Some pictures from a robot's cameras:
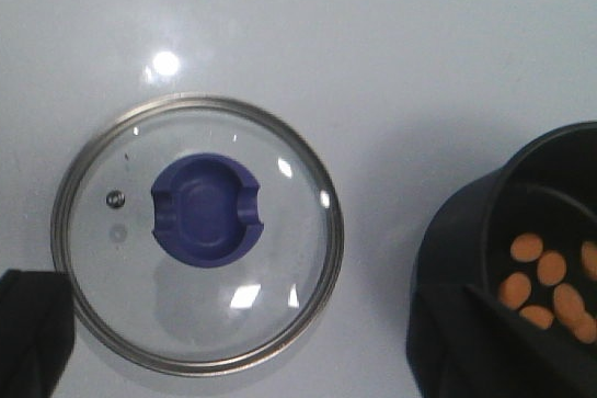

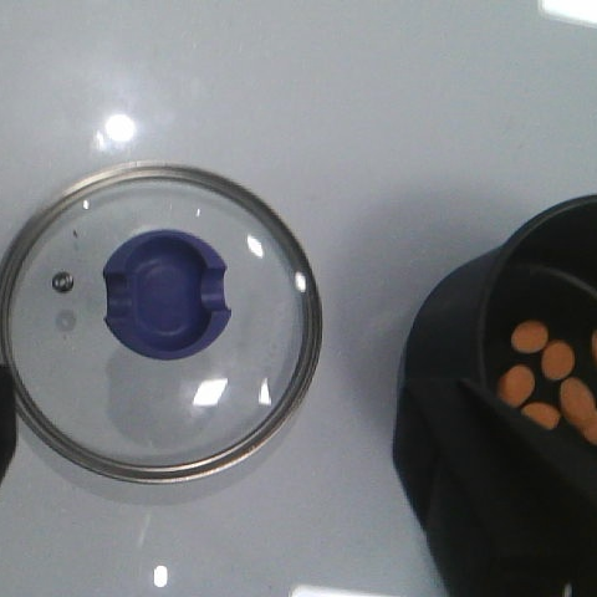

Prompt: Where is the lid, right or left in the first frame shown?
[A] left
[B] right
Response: A

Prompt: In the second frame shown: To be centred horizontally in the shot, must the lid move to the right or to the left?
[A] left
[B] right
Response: B

